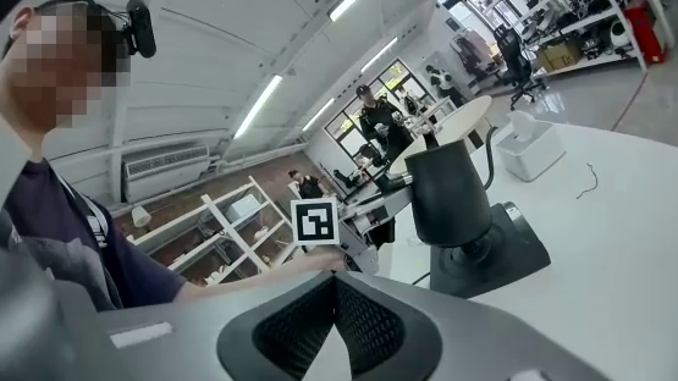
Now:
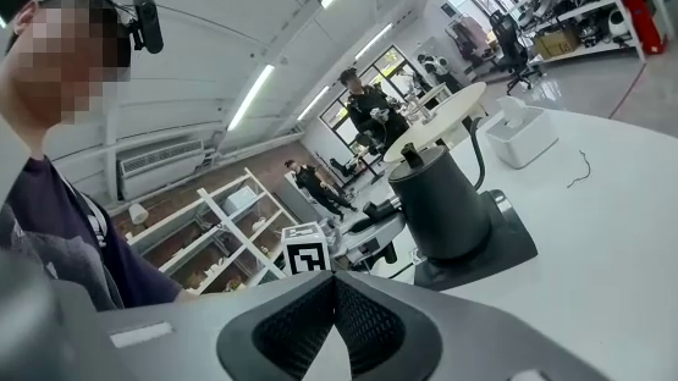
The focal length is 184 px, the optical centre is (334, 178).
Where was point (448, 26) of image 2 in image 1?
[453, 40]
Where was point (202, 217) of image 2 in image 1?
[204, 224]
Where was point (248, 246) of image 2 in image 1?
[250, 254]
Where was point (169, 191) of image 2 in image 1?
[172, 196]
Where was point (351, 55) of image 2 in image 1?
[357, 68]
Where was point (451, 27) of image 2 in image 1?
[455, 41]
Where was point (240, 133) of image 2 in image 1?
[245, 142]
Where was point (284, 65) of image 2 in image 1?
[291, 76]
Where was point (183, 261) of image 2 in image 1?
[184, 267]
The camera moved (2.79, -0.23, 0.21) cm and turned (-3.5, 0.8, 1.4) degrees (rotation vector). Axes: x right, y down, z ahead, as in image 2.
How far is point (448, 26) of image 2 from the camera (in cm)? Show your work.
Match in image 1: (453, 40)
Lens distortion: too large to triangulate
Depth by eye ≈ 385.9 cm
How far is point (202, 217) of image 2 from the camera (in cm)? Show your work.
Match in image 1: (204, 224)
Lens distortion: too large to triangulate
Depth by eye ≈ 250.1 cm
